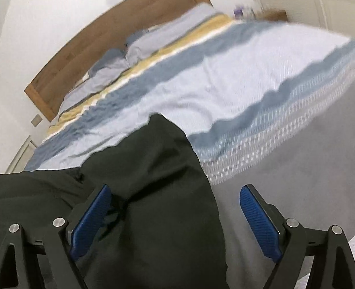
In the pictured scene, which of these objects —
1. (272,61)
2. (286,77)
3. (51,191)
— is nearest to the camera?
(51,191)

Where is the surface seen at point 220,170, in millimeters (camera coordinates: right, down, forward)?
(56, 34, 227)

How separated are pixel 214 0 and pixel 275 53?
122.6cm

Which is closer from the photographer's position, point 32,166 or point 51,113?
point 32,166

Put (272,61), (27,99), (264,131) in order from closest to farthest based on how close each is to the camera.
(264,131) → (272,61) → (27,99)

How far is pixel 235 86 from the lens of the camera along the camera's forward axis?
1.106ft

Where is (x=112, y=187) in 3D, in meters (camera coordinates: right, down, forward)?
(-0.050, 0.033, 0.129)

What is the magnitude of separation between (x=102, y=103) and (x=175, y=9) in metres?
0.951

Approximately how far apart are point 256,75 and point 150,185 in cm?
32.3

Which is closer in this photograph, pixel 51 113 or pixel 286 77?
pixel 286 77

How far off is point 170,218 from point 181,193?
0.020 meters

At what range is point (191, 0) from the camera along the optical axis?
1.052 meters

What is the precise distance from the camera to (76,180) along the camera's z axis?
148mm

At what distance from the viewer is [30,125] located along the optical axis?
1447 millimetres

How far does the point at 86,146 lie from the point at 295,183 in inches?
22.36

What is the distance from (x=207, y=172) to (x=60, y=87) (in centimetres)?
157.6

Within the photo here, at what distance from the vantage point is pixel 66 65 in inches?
46.16

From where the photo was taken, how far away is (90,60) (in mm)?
1200

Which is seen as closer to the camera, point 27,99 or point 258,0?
point 258,0

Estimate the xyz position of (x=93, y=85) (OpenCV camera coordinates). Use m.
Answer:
(-0.572, -0.390, 1.067)

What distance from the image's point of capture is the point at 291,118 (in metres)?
0.212

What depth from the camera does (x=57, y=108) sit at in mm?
1367

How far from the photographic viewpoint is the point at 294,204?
5.67 inches
